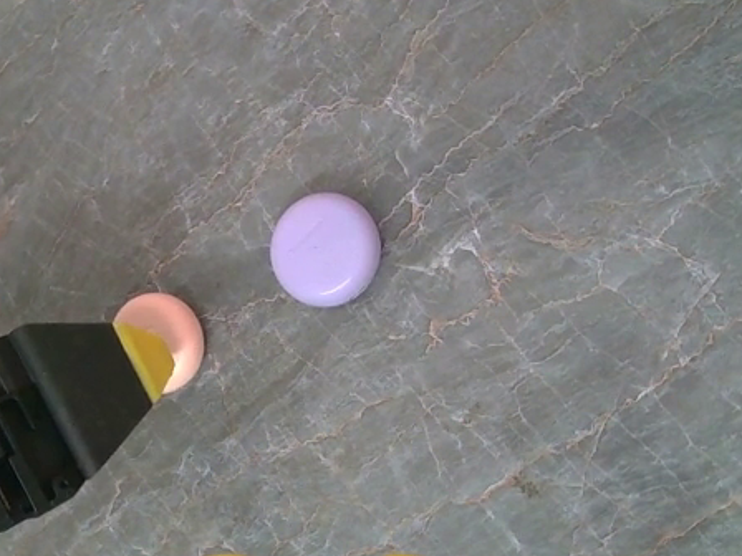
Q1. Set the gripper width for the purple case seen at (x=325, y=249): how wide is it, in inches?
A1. 1.9 in.

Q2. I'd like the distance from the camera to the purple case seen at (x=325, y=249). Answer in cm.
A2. 27.4 cm.

